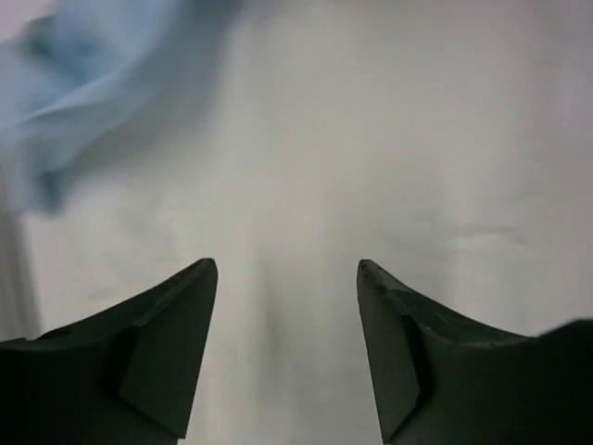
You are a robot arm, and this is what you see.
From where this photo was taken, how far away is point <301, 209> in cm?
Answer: 22.6 centimetres
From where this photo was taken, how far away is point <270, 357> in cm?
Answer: 23.6 centimetres
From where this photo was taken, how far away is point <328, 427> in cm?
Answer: 23.9 centimetres
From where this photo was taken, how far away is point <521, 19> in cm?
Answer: 19.2 centimetres
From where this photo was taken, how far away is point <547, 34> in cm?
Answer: 19.1 centimetres
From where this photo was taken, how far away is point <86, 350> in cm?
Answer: 6.2 centimetres
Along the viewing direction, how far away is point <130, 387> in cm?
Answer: 7.8 centimetres
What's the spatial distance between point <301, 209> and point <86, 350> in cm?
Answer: 17.1 centimetres
